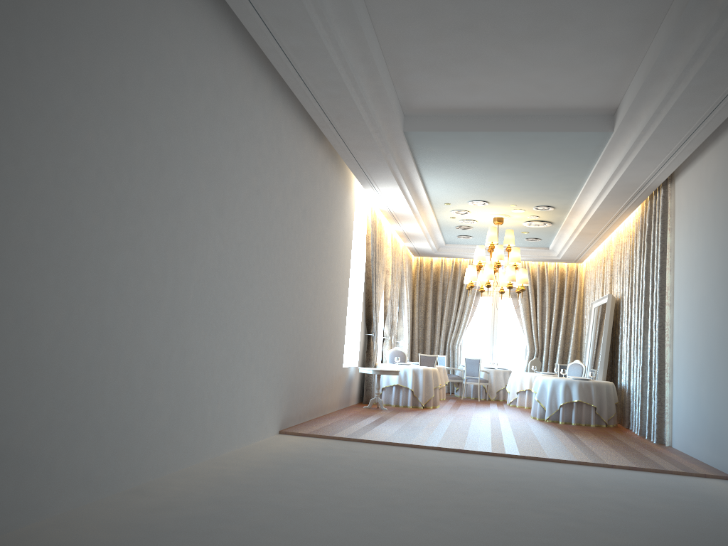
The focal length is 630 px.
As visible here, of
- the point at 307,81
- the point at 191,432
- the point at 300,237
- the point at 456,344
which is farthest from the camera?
the point at 456,344

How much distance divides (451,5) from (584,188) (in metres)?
6.04

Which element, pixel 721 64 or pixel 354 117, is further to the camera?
pixel 354 117

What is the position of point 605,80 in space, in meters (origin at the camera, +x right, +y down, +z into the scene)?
(2.92, -2.33, 7.63)

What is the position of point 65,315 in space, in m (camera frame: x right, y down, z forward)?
(-1.87, 0.26, 3.95)

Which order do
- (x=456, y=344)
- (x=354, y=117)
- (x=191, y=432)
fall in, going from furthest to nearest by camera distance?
1. (x=456, y=344)
2. (x=354, y=117)
3. (x=191, y=432)

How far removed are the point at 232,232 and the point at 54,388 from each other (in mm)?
2838

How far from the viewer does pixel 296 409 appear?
889 cm

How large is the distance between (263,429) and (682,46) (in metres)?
6.10

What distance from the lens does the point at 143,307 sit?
484 centimetres

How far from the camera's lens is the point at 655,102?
7.32 meters

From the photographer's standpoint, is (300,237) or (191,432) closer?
(191,432)

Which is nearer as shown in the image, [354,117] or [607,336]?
[354,117]

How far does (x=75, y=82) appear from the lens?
3938mm

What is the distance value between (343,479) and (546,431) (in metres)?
5.68

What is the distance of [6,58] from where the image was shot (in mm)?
3382

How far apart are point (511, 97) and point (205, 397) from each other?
544cm

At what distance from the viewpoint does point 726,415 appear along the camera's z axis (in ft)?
24.2

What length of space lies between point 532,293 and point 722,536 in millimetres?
14252

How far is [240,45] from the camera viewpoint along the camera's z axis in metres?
6.40

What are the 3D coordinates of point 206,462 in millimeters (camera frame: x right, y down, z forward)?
(-1491, 1794, 5970)

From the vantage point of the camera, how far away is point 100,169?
4.23 m

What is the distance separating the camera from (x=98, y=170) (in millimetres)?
4211
